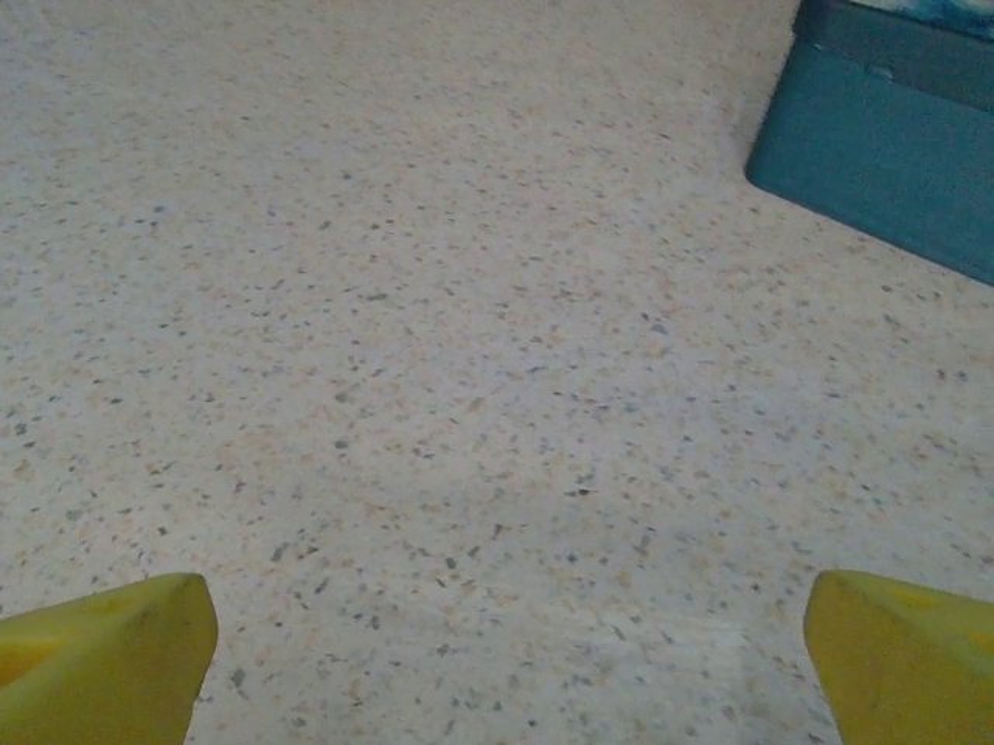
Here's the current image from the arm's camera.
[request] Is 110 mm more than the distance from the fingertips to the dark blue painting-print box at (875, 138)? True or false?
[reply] false
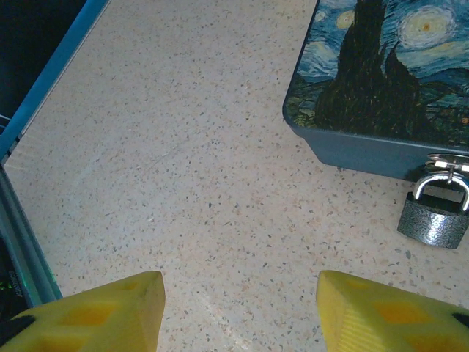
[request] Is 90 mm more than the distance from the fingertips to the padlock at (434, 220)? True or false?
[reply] false
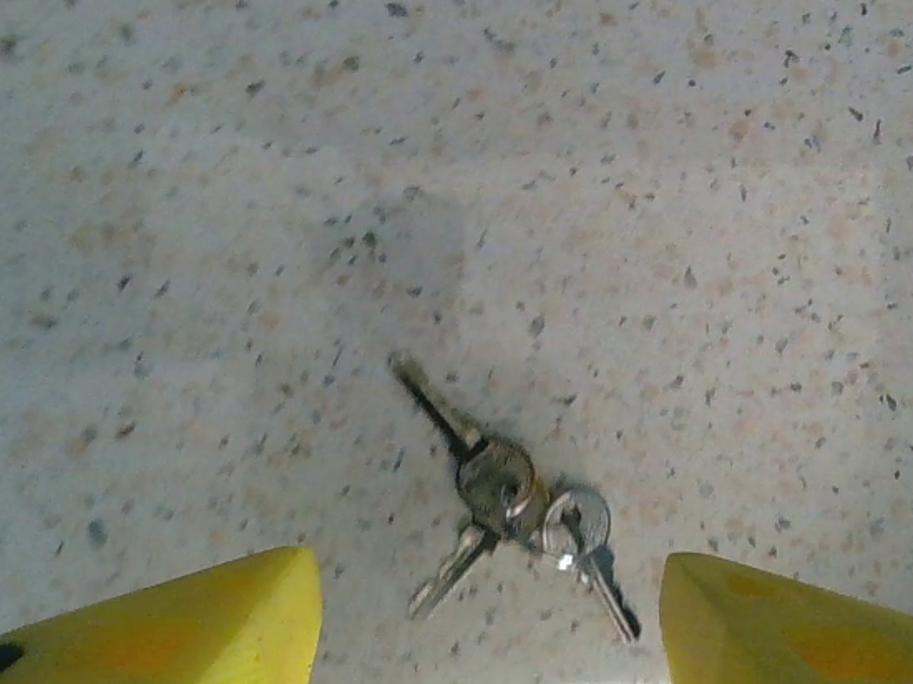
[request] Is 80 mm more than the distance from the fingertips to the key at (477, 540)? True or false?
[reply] true
